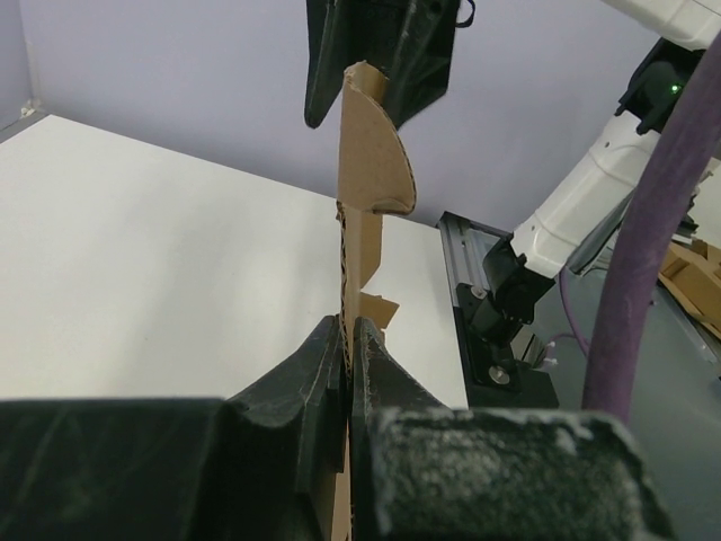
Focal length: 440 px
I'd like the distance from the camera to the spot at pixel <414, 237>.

789 mm

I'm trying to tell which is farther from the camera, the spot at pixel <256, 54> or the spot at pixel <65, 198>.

the spot at pixel <256, 54>

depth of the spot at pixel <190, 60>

705 mm

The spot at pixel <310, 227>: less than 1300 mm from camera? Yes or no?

yes

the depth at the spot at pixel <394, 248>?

743 mm

